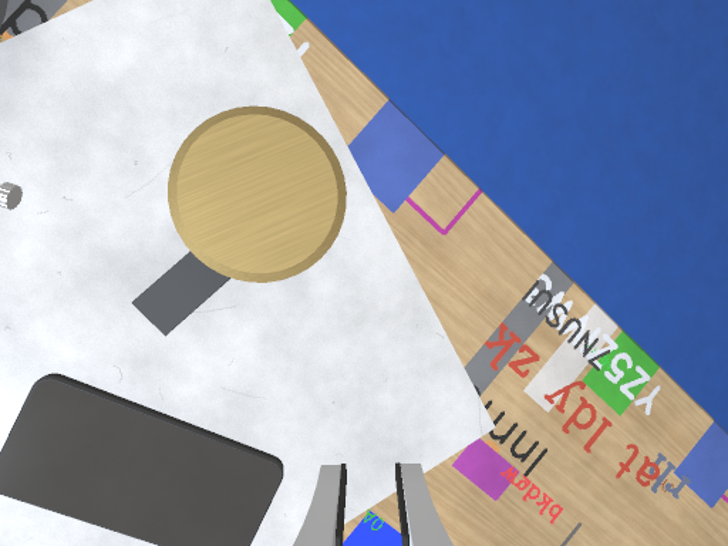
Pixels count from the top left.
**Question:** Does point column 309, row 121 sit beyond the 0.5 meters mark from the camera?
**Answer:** no

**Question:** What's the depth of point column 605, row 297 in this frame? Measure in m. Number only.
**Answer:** 1.358

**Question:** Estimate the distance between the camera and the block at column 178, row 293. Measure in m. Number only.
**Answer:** 0.262

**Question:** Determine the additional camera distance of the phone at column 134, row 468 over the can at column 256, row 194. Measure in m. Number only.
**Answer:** 0.111

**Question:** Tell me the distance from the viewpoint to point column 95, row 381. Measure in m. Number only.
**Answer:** 0.279

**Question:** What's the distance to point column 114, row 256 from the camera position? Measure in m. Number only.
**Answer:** 0.275

